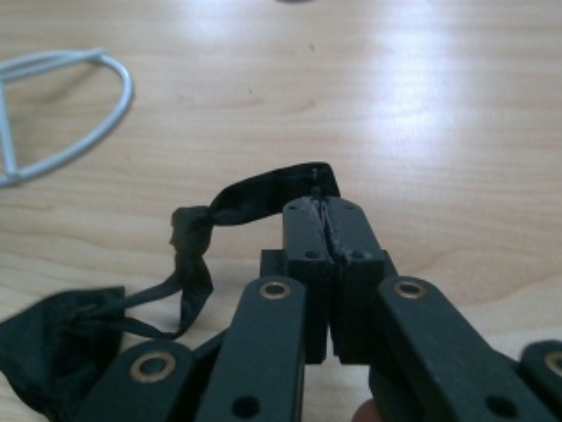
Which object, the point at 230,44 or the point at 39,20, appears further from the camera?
the point at 39,20

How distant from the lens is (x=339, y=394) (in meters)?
0.127

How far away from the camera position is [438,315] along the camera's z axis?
0.210ft

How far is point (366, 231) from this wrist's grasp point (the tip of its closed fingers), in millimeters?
26

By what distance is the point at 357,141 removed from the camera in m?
0.203

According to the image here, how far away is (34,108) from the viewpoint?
251 millimetres

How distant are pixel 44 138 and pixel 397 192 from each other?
0.674 feet

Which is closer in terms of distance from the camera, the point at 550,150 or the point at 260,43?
the point at 550,150

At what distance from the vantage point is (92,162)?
21.1 cm

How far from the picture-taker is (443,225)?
165 mm

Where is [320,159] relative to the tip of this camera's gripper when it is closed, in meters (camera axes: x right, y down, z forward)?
(0.009, -0.033, 0.085)

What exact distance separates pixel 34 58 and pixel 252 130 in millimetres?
193

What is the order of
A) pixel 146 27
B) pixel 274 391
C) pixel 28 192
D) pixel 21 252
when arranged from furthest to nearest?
pixel 146 27
pixel 28 192
pixel 21 252
pixel 274 391

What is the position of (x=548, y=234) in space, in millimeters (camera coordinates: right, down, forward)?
(113, 10, 157)

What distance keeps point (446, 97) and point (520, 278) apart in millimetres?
118

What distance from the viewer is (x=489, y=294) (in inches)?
5.64

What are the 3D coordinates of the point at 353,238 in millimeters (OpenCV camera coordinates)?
(16, 6, 85)

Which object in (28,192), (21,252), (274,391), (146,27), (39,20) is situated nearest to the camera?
(274,391)

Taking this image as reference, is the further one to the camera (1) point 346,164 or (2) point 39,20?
(2) point 39,20

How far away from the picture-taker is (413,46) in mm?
258

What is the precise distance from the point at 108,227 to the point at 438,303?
159 millimetres

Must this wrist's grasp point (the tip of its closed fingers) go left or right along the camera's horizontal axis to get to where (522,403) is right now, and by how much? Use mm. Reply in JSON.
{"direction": "right", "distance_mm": 18}

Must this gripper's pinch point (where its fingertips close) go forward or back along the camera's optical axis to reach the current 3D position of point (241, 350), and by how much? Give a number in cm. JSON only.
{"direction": "back", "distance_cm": 5.6}

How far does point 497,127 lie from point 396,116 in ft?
0.175

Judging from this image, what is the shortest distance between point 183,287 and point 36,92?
20.6cm

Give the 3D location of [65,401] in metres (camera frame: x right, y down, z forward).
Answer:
(-0.060, 0.053, 0.107)

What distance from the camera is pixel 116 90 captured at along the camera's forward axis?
0.255 metres
